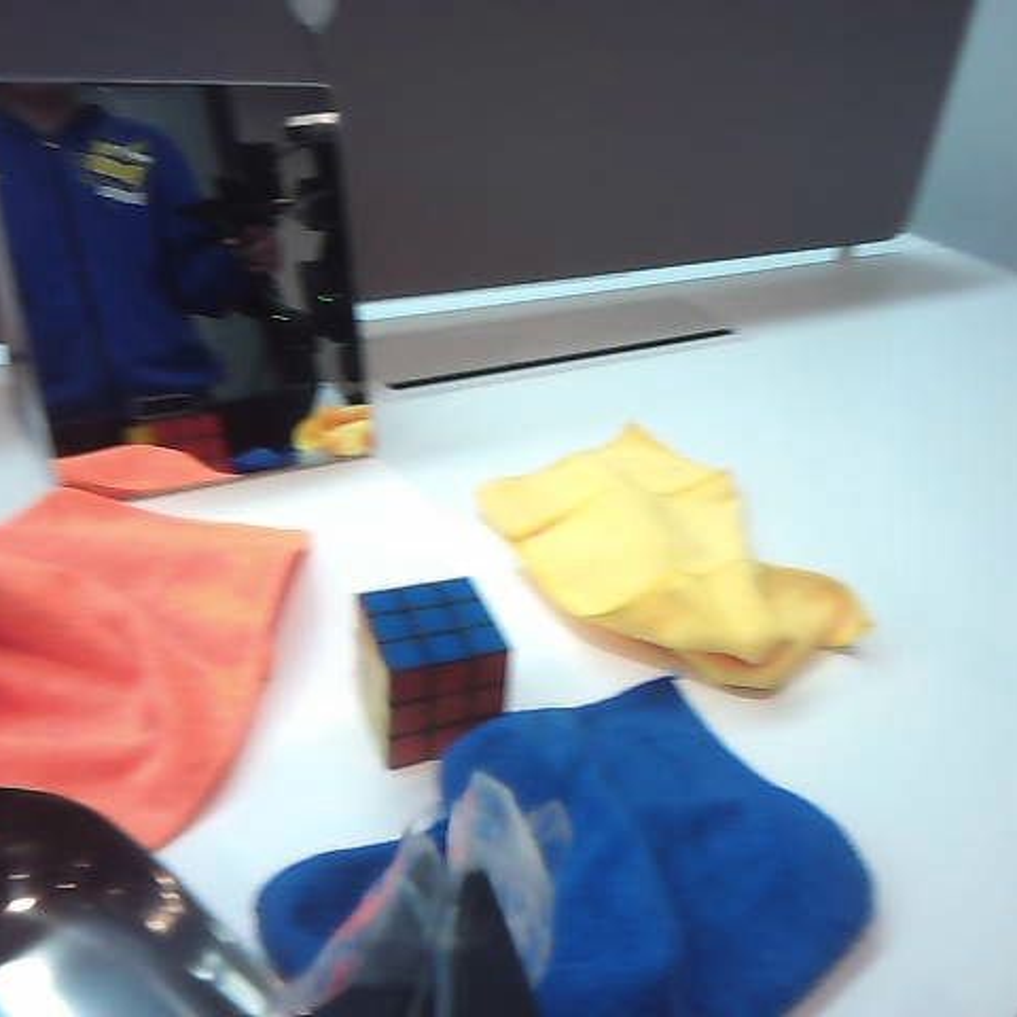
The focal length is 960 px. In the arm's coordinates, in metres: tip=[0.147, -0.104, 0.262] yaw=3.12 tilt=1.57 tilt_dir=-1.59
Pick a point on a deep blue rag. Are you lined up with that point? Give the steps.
Deep blue rag: at (691, 867)
Going straight down, the gripper lands: below the image
Offset right in the image ≈ 0.081 m
Offset up in the image ≈ 0.207 m
Image right, in the arm's axes = (cos(yaw), sin(yaw)) = (cos(3.12), sin(3.12)) = (-1.000, 0.022)
Image up, in the arm's axes = (-sin(yaw), cos(yaw)) = (-0.022, -1.000)
Move = offset right × image right + offset up × image up = 0.081 × (-1.000, 0.022) + 0.207 × (-0.022, -1.000) = (-0.086, -0.205) m
Target = tip + move = (0.147, -0.104) + (-0.086, -0.205) = (0.061, -0.309) m
Distance to move = √((-0.086)² + (-0.205)²) = 0.222 m
Lined up (within 0.02 m)? 0.222 ≥ 0.02, so no
